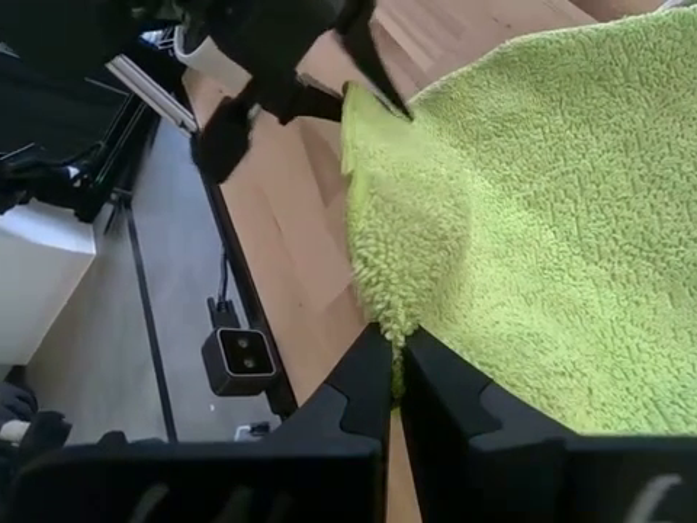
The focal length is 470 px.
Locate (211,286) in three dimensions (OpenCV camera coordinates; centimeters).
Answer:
(-55.7, 10.3, 191.0)

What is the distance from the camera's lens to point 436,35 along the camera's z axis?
0.337 meters

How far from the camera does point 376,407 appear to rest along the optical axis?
66 mm

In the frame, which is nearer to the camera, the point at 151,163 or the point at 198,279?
the point at 198,279

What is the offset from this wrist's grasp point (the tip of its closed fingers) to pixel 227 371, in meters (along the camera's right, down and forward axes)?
(-0.098, 0.060, 0.228)

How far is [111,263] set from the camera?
2.645 m

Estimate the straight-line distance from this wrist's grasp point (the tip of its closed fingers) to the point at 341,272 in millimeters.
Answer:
244

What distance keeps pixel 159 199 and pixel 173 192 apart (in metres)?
0.151

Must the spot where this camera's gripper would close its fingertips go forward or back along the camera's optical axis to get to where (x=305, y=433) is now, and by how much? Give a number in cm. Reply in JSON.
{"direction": "back", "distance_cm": 5.0}

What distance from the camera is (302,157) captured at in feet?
1.341

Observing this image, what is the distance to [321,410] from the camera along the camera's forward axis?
0.066 m

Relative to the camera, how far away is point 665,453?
0.115 ft

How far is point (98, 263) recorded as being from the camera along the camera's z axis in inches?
109.32

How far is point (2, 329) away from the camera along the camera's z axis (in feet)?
9.817

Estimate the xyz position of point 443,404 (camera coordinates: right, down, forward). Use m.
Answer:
(0.014, 0.021, 0.068)

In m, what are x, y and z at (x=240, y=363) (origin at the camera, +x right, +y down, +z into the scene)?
(-0.080, 0.075, 0.346)

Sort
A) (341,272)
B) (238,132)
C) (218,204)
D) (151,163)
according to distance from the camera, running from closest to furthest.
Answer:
(238,132)
(341,272)
(218,204)
(151,163)

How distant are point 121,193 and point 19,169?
217.6 cm

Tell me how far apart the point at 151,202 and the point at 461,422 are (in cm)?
263.0

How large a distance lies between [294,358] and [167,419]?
6.022 feet

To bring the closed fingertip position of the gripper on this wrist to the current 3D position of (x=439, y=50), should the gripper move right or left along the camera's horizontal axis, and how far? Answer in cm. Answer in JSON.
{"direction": "right", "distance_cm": 5.4}

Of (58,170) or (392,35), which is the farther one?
(58,170)

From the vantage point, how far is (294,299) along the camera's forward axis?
38.1cm

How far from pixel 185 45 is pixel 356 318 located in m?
0.313

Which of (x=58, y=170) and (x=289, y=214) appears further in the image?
(x=58, y=170)

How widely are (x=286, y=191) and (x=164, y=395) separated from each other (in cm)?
185.5

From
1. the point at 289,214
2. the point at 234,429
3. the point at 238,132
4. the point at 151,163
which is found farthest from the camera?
the point at 151,163
